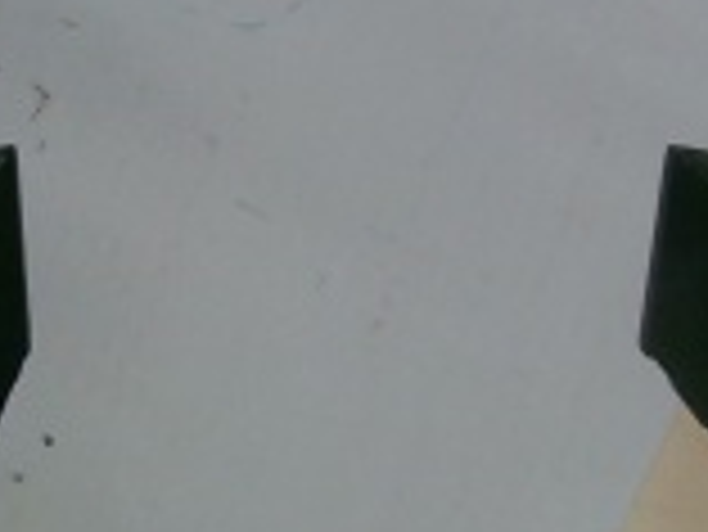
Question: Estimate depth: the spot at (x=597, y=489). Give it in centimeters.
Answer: 39.7 centimeters

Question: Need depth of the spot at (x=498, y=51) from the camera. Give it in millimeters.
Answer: 388 millimeters

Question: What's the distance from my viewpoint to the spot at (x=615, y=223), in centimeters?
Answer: 39.2 centimeters

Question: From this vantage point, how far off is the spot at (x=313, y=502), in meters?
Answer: 0.397 meters

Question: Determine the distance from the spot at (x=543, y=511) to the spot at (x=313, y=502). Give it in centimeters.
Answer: 8.8 centimeters

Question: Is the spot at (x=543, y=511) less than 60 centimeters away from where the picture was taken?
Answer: yes

